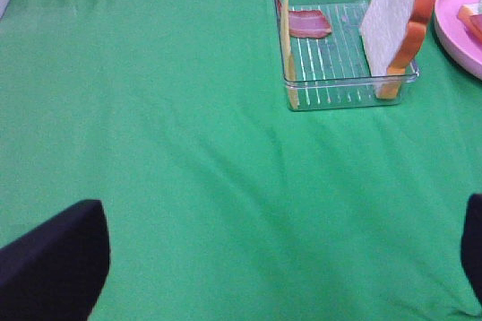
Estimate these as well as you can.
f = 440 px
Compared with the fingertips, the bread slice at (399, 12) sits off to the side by 11.2cm right.
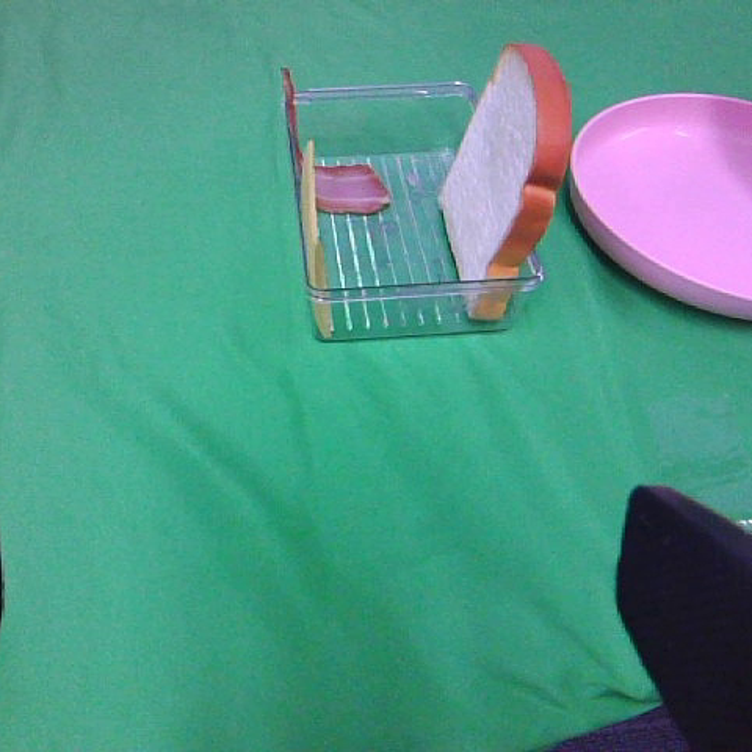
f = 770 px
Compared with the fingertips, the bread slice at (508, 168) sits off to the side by 11.2cm right.
